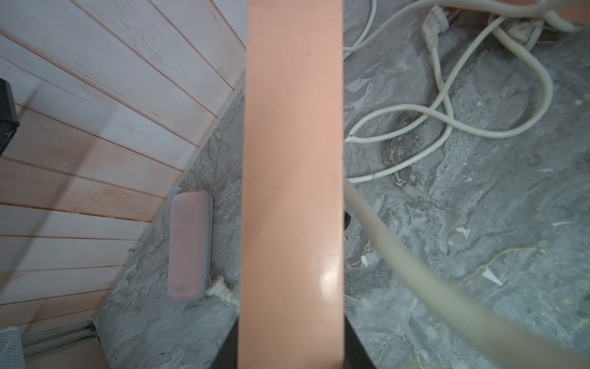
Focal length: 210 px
In this image, the depth of the pale pink strip at pixel 189,245 is roughly 0.346 m.
Between pixel 409,14 and pixel 127,329, the object deeper in the scene is pixel 127,329.
Of pixel 427,239 and pixel 58,222, the one farther from the camera is pixel 58,222.
Straight-line distance, pixel 427,239 to the pale pink strip at pixel 189,245: 0.350 m.
Looking through the camera, pixel 91,57 is about 0.275 m away.
